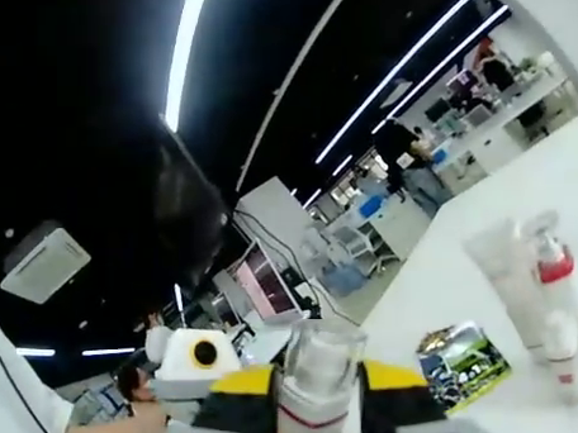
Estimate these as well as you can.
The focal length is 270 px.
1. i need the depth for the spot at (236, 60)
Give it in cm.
226.2
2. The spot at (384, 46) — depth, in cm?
337.3
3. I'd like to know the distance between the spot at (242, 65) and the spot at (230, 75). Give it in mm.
163
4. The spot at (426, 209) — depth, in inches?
91.7
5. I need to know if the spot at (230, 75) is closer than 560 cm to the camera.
Yes
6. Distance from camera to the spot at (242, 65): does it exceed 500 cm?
No
